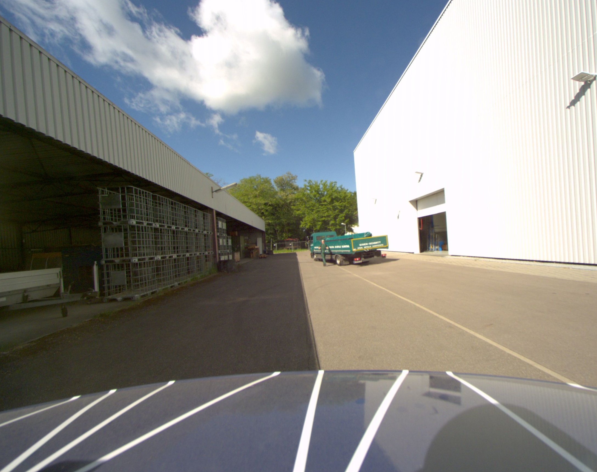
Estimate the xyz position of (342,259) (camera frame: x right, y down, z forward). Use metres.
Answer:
(2.99, 1.55, 16.24)

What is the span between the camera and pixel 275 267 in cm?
1842

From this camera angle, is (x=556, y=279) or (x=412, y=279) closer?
(x=556, y=279)

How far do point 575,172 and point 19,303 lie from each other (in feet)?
52.9

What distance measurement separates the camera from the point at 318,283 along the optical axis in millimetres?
10258

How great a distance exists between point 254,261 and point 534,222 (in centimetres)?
2225

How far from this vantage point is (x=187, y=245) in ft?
41.7

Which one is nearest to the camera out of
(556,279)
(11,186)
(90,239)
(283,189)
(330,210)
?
(556,279)

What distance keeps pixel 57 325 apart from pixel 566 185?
607 inches

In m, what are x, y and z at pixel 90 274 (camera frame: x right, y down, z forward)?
(-7.33, 1.37, 9.58)

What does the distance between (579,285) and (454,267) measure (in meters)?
5.10

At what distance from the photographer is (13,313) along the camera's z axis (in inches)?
240

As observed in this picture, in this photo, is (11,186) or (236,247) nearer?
(11,186)

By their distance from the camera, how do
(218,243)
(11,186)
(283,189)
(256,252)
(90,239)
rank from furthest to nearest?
1. (283,189)
2. (256,252)
3. (90,239)
4. (218,243)
5. (11,186)

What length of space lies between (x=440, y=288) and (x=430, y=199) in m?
12.4

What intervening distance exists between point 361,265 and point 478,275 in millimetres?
8035

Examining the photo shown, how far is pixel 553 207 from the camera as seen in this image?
8.35m

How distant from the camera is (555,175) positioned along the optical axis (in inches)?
323

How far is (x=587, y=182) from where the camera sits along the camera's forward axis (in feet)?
23.7

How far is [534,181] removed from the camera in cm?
900

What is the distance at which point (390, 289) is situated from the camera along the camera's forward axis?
820cm

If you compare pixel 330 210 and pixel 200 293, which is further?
pixel 330 210

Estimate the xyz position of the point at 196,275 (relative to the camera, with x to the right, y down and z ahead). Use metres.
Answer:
(-4.89, 1.93, 12.67)
